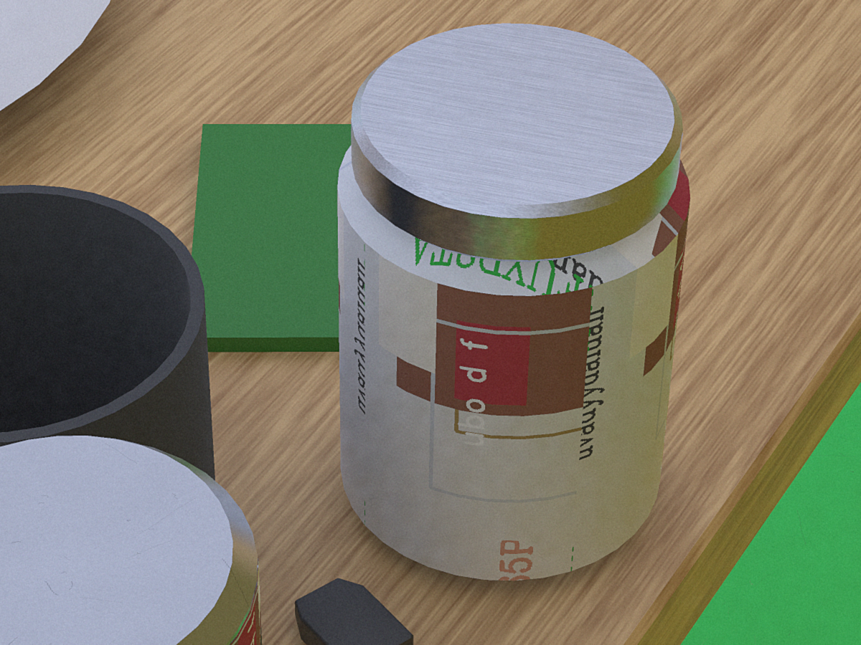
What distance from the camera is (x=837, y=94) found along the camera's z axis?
0.720m

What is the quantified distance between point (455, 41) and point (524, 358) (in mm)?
76

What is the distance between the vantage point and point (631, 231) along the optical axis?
50.6 cm

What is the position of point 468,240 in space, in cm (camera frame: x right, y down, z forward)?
(0.8, -1.7, 49.8)

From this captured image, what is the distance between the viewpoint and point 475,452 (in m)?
0.531

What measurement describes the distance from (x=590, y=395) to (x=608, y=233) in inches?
1.65

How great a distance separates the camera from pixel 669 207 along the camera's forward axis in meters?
0.519

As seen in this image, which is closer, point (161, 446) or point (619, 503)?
point (161, 446)

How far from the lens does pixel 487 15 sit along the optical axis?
75.0 cm

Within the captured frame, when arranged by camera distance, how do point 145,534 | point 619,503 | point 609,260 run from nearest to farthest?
point 145,534
point 609,260
point 619,503

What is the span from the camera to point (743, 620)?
1471mm

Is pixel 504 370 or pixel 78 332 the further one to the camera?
pixel 78 332

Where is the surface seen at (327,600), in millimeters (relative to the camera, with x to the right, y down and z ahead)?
(-23, 63, 549)

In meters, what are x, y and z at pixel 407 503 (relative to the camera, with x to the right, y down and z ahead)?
(-0.005, 0.041, 0.550)

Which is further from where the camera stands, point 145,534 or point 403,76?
point 403,76

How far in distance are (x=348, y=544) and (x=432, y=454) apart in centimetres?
4.8

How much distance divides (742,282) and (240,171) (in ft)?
0.472

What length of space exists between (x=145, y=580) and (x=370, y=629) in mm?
152

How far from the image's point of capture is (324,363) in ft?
2.043

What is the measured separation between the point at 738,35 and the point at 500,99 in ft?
0.788

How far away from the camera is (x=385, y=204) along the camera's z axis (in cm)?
50.7

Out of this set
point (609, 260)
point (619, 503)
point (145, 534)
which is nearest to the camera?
point (145, 534)

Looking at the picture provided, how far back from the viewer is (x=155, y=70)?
0.724 metres
